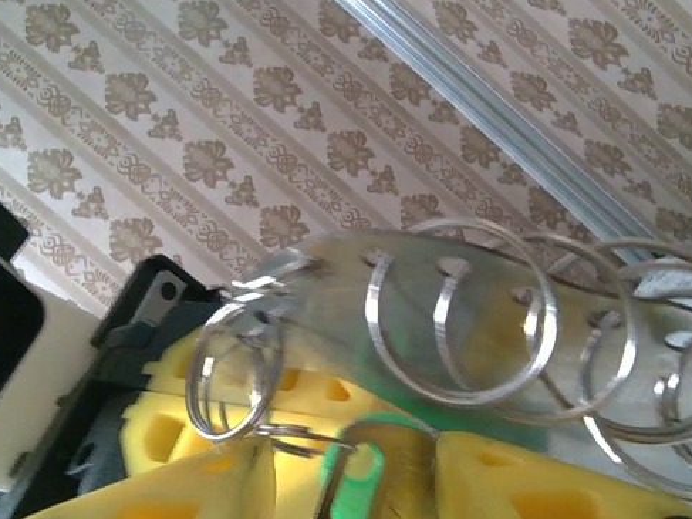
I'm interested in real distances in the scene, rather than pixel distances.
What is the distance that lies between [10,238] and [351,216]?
645 millimetres

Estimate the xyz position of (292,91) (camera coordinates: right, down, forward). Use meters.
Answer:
(-0.075, -0.234, 0.770)

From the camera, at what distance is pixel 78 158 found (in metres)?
0.720

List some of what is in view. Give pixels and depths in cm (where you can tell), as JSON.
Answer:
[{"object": "thin clear plate", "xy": [358, 283]}, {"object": "key", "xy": [394, 518], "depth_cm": 9.7}, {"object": "smaller ring", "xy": [297, 442]}, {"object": "small silver keyring", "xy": [228, 368]}]

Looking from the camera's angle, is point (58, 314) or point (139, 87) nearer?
point (58, 314)

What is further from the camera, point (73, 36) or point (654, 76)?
point (73, 36)

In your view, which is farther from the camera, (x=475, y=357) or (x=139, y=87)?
(x=139, y=87)

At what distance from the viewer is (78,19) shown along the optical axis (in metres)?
0.727

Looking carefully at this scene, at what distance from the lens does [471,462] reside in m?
0.078

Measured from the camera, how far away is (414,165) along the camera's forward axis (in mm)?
791

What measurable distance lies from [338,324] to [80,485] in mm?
93

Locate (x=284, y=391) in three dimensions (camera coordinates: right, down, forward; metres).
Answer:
(-0.013, 0.028, 0.119)

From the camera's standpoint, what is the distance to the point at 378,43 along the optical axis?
792 mm

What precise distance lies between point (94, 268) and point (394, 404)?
0.697 metres

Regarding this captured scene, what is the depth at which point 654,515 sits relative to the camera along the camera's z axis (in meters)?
0.063

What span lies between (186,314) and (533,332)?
4.02 inches

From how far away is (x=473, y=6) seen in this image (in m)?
0.665

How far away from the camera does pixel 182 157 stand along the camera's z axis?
29.25 inches
